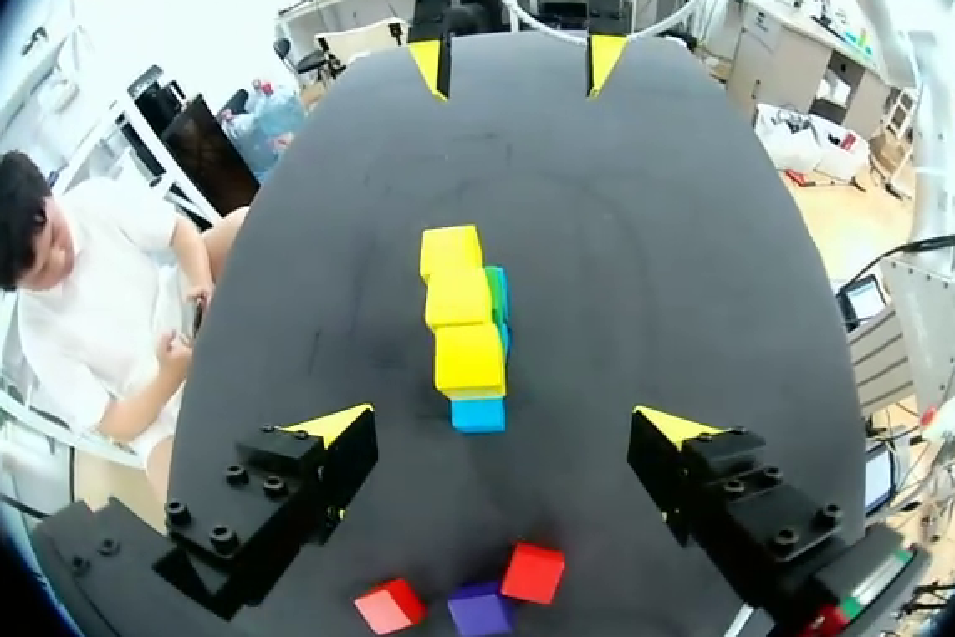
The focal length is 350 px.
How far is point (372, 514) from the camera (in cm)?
19.6
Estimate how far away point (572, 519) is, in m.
0.187
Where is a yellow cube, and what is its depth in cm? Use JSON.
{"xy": [469, 366], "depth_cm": 15.9}
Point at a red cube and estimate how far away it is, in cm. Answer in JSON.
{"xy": [536, 569], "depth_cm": 15.0}
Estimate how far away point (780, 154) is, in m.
1.302
